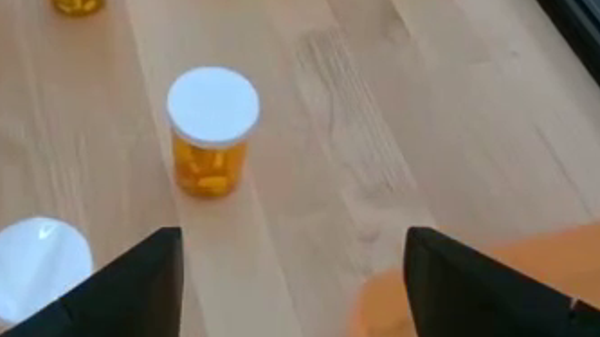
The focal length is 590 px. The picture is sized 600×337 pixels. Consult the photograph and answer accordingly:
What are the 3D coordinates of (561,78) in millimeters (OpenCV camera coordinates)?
(176, -62, 415)

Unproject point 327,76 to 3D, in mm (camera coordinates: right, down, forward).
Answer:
(16, -60, 381)

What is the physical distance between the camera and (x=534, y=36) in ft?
1.418

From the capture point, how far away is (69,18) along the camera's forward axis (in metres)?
0.370

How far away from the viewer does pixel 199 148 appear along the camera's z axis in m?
0.279

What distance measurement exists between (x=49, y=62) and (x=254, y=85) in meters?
0.130

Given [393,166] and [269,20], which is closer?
[393,166]

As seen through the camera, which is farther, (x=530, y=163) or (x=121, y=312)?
(x=530, y=163)

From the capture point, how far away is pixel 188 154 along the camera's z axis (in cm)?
28.9

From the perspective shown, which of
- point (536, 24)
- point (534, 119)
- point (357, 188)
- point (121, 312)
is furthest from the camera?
point (536, 24)

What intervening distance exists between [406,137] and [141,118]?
0.530 feet

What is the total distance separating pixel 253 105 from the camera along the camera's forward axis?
0.280 m

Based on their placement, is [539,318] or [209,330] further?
[209,330]

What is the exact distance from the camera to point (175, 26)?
15.06 inches

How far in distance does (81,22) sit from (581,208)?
331 millimetres

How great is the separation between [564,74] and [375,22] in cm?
13.3

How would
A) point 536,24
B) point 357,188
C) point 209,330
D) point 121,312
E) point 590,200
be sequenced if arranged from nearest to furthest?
point 121,312, point 209,330, point 357,188, point 590,200, point 536,24

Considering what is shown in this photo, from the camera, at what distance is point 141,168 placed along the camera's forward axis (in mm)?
324

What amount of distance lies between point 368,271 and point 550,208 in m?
0.121

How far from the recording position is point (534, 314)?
7.5 cm

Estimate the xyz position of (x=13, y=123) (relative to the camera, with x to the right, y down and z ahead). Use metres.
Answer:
(-0.168, -0.026, 0.324)

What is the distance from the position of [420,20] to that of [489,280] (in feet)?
1.190

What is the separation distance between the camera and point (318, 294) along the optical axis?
0.307 meters
